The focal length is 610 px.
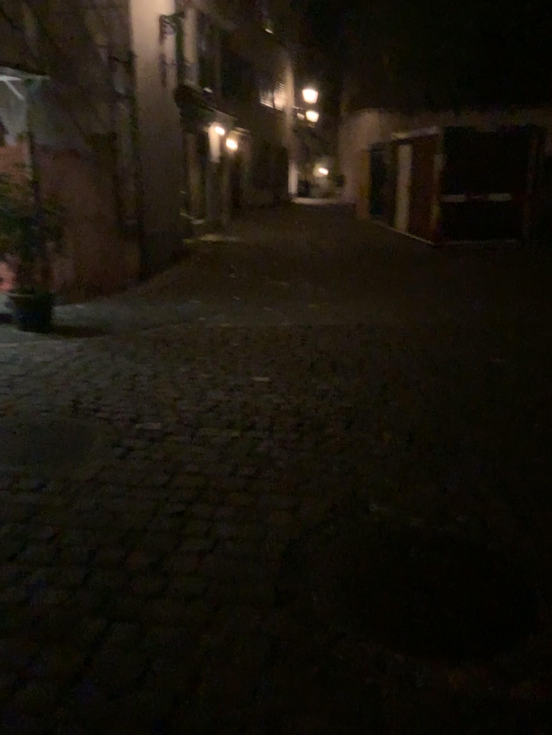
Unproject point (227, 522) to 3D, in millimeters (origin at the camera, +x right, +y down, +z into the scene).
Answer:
(-207, 709, 2670)

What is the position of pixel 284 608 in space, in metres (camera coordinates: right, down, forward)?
(0.03, 0.86, 2.12)

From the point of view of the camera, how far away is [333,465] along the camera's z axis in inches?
128

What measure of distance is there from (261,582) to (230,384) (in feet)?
8.46

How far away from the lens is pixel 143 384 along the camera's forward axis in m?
4.73

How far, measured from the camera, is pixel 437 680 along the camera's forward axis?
5.91 feet

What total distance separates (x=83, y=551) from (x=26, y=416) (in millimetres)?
1762

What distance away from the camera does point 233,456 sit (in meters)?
3.35

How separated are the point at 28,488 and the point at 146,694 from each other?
152cm

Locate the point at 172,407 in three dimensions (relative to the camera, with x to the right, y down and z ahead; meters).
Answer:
(-0.69, 0.33, 4.17)

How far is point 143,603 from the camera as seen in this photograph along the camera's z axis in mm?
2145

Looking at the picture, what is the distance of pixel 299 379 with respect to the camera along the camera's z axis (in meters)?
4.93

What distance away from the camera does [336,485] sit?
3031 millimetres

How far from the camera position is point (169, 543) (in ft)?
8.26

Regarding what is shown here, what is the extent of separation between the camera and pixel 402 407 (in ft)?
13.8
